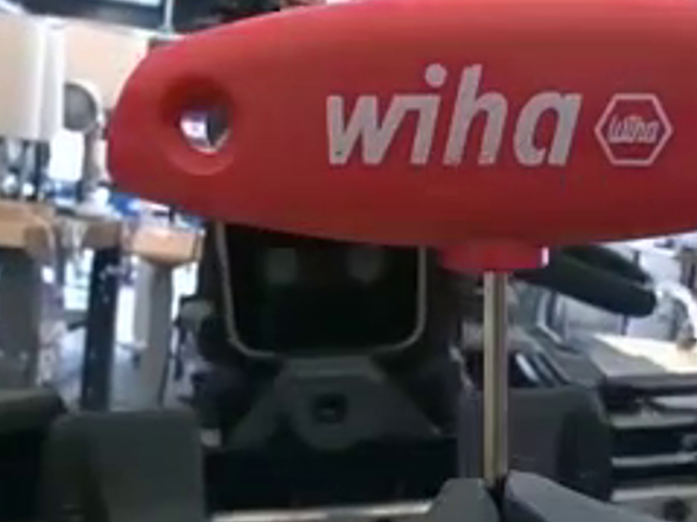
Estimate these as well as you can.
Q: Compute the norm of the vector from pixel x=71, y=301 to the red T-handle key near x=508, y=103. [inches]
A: ~98.9 inches
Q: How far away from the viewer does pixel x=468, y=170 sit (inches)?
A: Somewhere near 3.8 inches.
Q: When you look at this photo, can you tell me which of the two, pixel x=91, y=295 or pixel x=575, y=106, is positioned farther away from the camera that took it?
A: Farther: pixel x=91, y=295
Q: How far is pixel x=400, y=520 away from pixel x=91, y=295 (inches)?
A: It comes to 100.6 inches.
